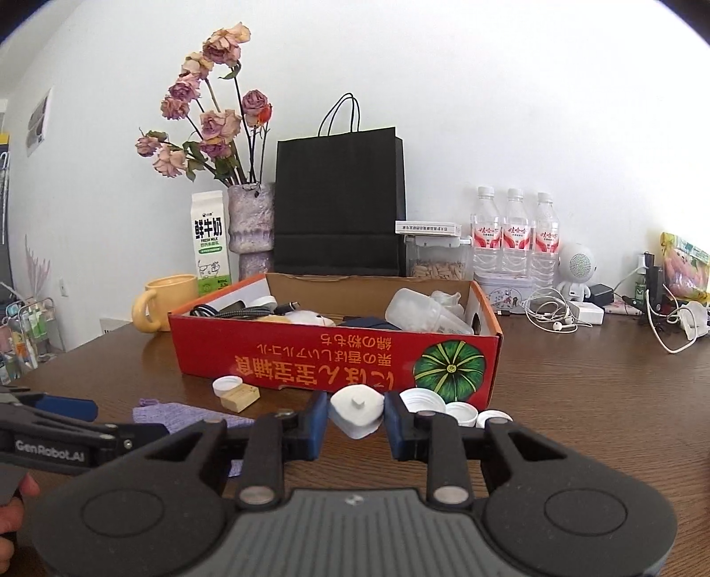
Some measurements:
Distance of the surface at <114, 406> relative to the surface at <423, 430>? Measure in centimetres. 32.1
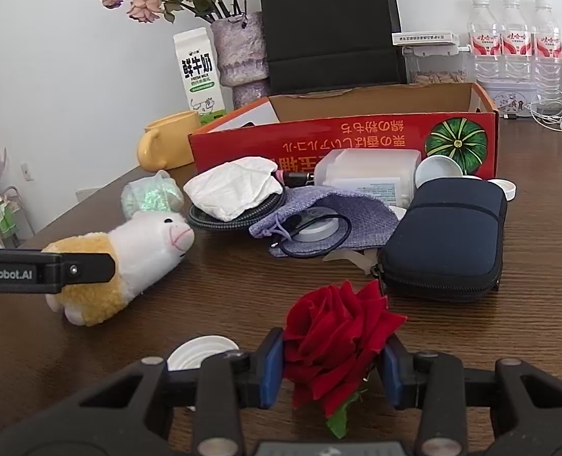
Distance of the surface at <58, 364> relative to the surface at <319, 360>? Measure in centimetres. 20.2
